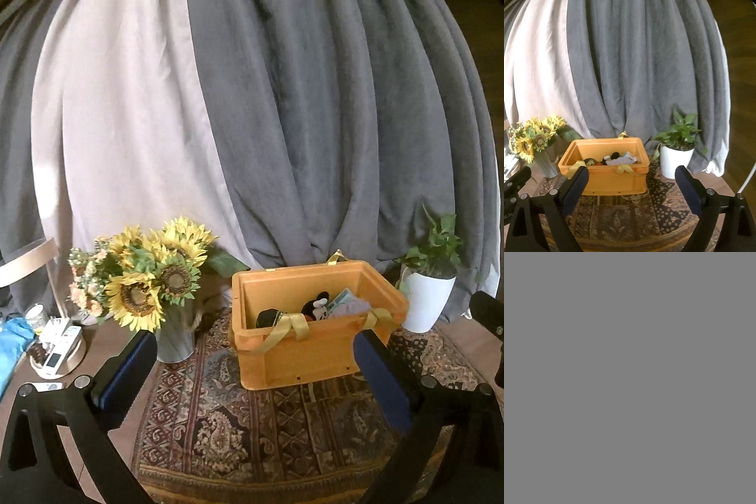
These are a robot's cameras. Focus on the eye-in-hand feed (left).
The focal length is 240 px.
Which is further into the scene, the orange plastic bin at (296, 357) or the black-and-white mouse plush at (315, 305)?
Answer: The black-and-white mouse plush
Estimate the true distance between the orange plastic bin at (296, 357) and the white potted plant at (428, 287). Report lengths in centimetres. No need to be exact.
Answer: Roughly 31 cm
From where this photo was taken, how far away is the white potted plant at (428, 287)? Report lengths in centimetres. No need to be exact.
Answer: Roughly 38 cm
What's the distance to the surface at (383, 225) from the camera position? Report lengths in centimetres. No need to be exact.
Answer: Roughly 55 cm
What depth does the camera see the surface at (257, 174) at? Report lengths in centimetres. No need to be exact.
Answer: Roughly 45 cm
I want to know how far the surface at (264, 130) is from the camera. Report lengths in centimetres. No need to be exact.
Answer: Roughly 40 cm
